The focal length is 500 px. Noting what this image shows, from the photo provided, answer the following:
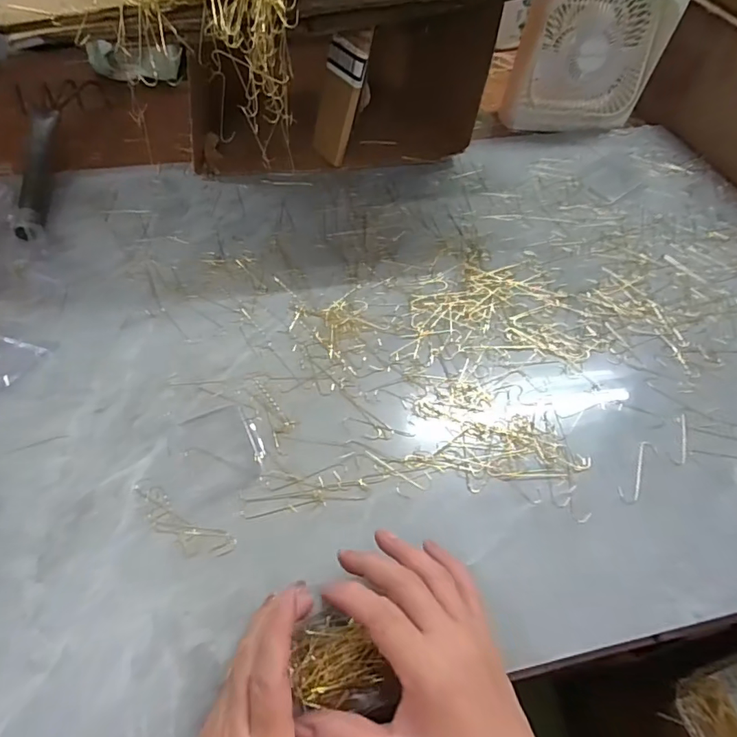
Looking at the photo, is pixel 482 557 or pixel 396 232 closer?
pixel 482 557

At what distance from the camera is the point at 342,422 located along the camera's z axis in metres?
0.425

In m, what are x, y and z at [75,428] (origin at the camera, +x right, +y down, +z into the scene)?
(-0.244, 0.050, 0.401)

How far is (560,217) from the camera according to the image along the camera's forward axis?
0.630m

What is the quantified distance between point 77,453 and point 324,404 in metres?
0.203

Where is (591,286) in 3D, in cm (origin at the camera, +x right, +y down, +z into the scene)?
(24.5, -9.2, 56.3)

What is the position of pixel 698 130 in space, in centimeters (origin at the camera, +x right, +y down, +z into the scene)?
(50.4, -36.7, 77.5)

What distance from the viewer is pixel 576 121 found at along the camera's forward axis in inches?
29.90

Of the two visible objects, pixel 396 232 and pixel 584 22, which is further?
pixel 584 22

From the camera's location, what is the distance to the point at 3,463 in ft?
1.247

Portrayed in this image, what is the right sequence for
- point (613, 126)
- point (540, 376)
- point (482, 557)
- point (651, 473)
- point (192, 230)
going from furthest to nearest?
point (613, 126)
point (192, 230)
point (540, 376)
point (651, 473)
point (482, 557)

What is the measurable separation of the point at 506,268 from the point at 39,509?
0.494m

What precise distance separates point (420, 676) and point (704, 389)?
1.292 ft

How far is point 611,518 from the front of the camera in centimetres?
40.7

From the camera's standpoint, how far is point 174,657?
1.058 feet

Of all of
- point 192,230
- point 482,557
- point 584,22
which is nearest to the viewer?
point 482,557

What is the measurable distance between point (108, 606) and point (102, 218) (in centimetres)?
41.4

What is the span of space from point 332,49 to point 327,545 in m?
0.546

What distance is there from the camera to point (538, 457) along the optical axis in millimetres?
431

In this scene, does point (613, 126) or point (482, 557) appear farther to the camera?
point (613, 126)

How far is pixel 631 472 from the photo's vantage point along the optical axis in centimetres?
43.1

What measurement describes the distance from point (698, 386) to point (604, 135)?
0.454 m

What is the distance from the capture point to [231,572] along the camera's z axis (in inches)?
13.89
